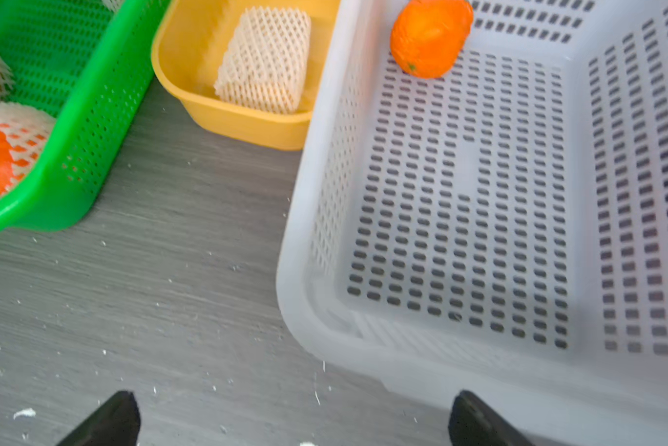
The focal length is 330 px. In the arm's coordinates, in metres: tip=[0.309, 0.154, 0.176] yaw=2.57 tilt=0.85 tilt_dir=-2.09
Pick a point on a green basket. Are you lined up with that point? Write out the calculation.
Green basket: pixel (76, 55)
Going straight down, the gripper lands at: (311, 378)
Offset right in the picture ≈ -0.243 m
Offset up in the picture ≈ 0.283 m
Picture right, in the arm's axes = (cos(yaw), sin(yaw)) = (cos(2.57), sin(2.57)) = (-0.841, 0.541)
Picture up, in the arm's axes = (-sin(yaw), cos(yaw)) = (-0.541, -0.841)
Move = offset right × picture right + offset up × picture up = -0.243 × (-0.841, 0.541) + 0.283 × (-0.541, -0.841) = (0.051, -0.369) m
Goal = tip + move = (0.309, 0.154) + (0.051, -0.369) = (0.360, -0.215) m
Length of the move = √(0.051² + (-0.369)²) = 0.373 m
Lined up (within 0.02 m)? 0.373 ≥ 0.02, so no
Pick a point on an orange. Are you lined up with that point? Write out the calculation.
Orange: pixel (431, 29)
Going straight down, the gripper lands at: (311, 378)
Offset right in the picture ≈ 0.102 m
Offset up in the picture ≈ 0.250 m
Picture right, in the arm's axes = (cos(yaw), sin(yaw)) = (cos(2.57), sin(2.57)) = (-0.841, 0.541)
Picture up, in the arm's axes = (-sin(yaw), cos(yaw)) = (-0.541, -0.841)
Move = offset right × picture right + offset up × picture up = 0.102 × (-0.841, 0.541) + 0.250 × (-0.541, -0.841) = (-0.221, -0.155) m
Goal = tip + move = (0.309, 0.154) + (-0.221, -0.155) = (0.088, -0.001) m
Length of the move = √((-0.221)² + (-0.155)²) = 0.270 m
Lined up (within 0.02 m)? 0.270 ≥ 0.02, so no
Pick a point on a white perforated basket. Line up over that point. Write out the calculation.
White perforated basket: pixel (535, 239)
Going straight down, the gripper lands at: (311, 378)
Offset right in the picture ≈ 0.187 m
Offset up in the picture ≈ 0.100 m
Picture right, in the arm's axes = (cos(yaw), sin(yaw)) = (cos(2.57), sin(2.57)) = (-0.841, 0.541)
Picture up, in the arm's axes = (-sin(yaw), cos(yaw)) = (-0.541, -0.841)
Move = offset right × picture right + offset up × picture up = 0.187 × (-0.841, 0.541) + 0.100 × (-0.541, -0.841) = (-0.211, 0.017) m
Goal = tip + move = (0.309, 0.154) + (-0.211, 0.017) = (0.098, 0.171) m
Length of the move = √((-0.211)² + 0.017²) = 0.212 m
Lined up to begin with (within 0.02 m)? 0.212 ≥ 0.02, so no
